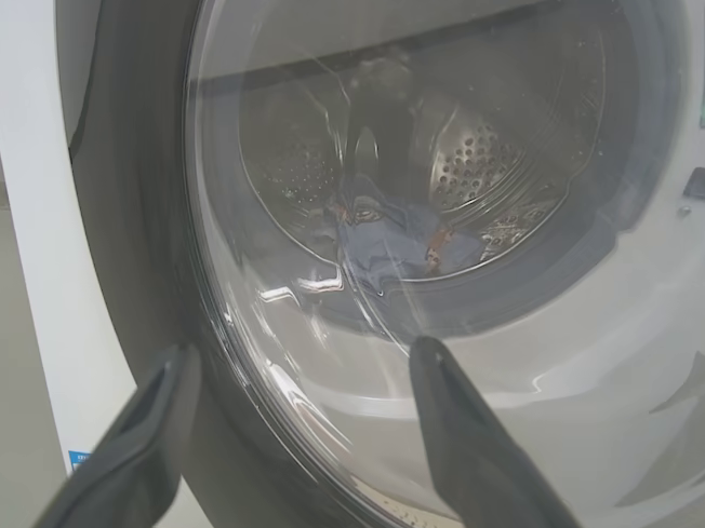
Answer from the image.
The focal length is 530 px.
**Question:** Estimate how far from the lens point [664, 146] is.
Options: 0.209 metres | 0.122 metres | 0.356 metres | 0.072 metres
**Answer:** 0.356 metres

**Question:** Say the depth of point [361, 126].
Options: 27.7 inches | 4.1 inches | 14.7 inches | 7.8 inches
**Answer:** 14.7 inches

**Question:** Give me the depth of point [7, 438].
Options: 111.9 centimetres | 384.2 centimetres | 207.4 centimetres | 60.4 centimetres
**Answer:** 60.4 centimetres

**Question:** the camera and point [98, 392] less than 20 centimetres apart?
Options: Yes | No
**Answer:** No

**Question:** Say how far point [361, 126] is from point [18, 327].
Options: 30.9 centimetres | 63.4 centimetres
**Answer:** 63.4 centimetres

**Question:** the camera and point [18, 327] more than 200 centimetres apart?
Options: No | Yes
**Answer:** No

